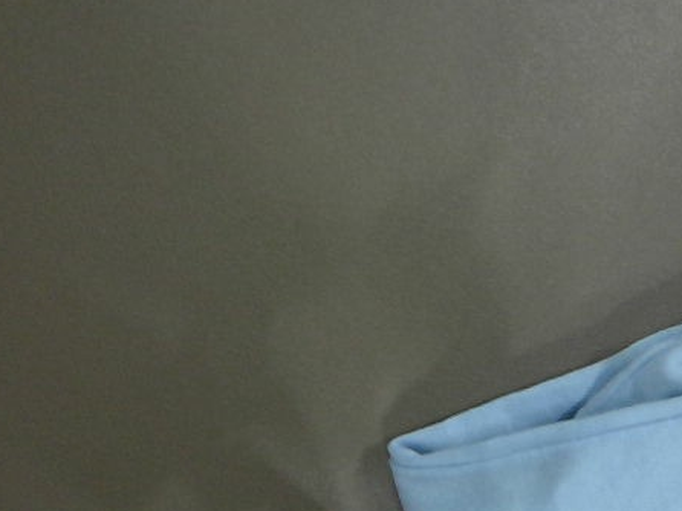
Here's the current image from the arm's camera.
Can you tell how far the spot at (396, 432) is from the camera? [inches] 6.5 inches.
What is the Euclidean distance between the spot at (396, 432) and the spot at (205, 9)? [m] 0.102 meters.
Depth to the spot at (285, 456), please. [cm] 16.0 centimeters.
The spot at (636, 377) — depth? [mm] 166 millimeters.
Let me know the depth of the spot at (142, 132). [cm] 14.9 centimeters.
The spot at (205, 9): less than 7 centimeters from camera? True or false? False.
